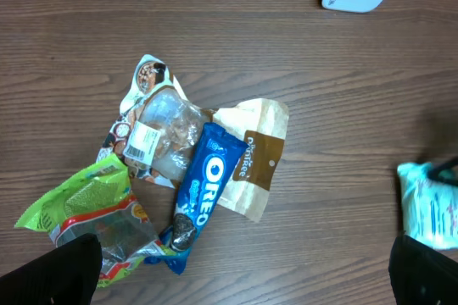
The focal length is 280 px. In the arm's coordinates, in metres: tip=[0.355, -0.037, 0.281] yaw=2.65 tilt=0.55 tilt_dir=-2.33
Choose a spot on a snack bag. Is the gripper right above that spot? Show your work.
Snack bag: pixel (430, 198)
Where the gripper would land: (209, 195)
Error right in the image ≈ 0.314 m
Error up in the image ≈ -0.008 m
Image right, in the arm's axes = (cos(yaw), sin(yaw)) = (cos(2.65), sin(2.65)) = (-0.882, 0.472)
Image up, in the arm's axes = (-sin(yaw), cos(yaw)) = (-0.472, -0.882)
Move = error right × image right + error up × image up = 0.314 × (-0.882, 0.472) + (-0.008) × (-0.472, -0.882) = (-0.273, 0.155) m
New position = tip + move = (0.355, -0.037) + (-0.273, 0.155) = (0.082, 0.118) m
Length of the move = √((-0.273)² + 0.155²) = 0.314 m
Lined up (within 0.02 m)? 0.314 ≥ 0.02, so no
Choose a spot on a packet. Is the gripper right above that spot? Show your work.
Packet: pixel (254, 121)
Where the gripper would land: (209, 195)
Error right in the image ≈ 0.055 m
Error up in the image ≈ 0.091 m
Image right, in the arm's axes = (cos(yaw), sin(yaw)) = (cos(2.65), sin(2.65)) = (-0.882, 0.472)
Image up, in the arm's axes = (-sin(yaw), cos(yaw)) = (-0.472, -0.882)
Move = error right × image right + error up × image up = 0.055 × (-0.882, 0.472) + 0.091 × (-0.472, -0.882) = (-0.091, -0.054) m
New position = tip + move = (0.355, -0.037) + (-0.091, -0.054) = (0.264, -0.091) m
Length of the move = √((-0.091)² + (-0.054)²) = 0.106 m
Lined up (within 0.02 m)? 0.106 ≥ 0.02, so no
